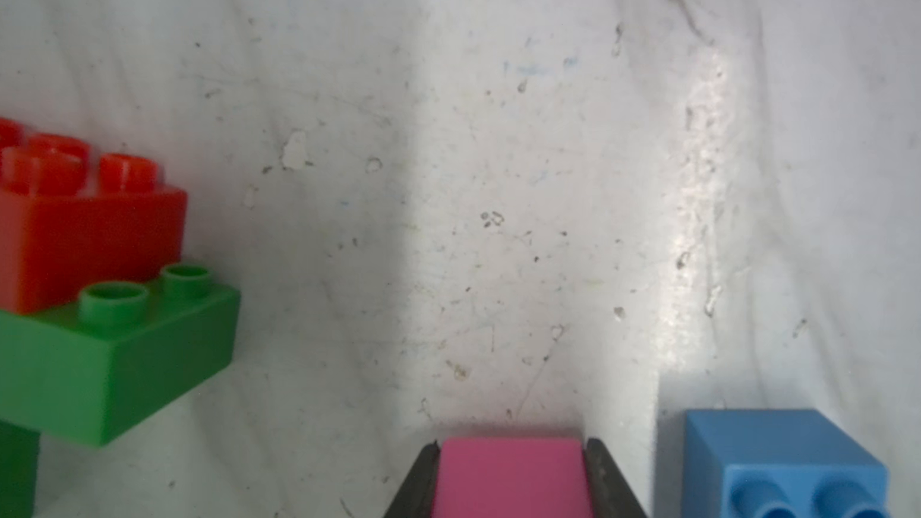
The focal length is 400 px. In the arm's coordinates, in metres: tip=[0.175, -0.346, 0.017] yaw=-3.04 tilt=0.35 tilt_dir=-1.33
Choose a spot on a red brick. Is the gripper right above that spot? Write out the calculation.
Red brick: at (44, 220)
Spot straight below the gripper: (497, 459)
Error right in the picture ≈ -0.071 m
Error up in the picture ≈ 0.055 m
Picture right, in the arm's axes = (cos(yaw), sin(yaw)) = (cos(-3.04), sin(-3.04)) = (-0.995, -0.101)
Picture up, in the arm's axes = (-sin(yaw), cos(yaw)) = (0.101, -0.995)
Move = error right * picture right + error up * picture up = -0.071 * (-0.995, -0.101) + 0.055 * (0.101, -0.995) = (0.076, -0.048) m
Goal = tip + move = (0.175, -0.346) + (0.076, -0.048) = (0.251, -0.394) m
Distance to move = sqrt(0.076^2 + (-0.048)^2) = 0.090 m
Lined up (within 0.02 m)? 0.090 >= 0.02, so no
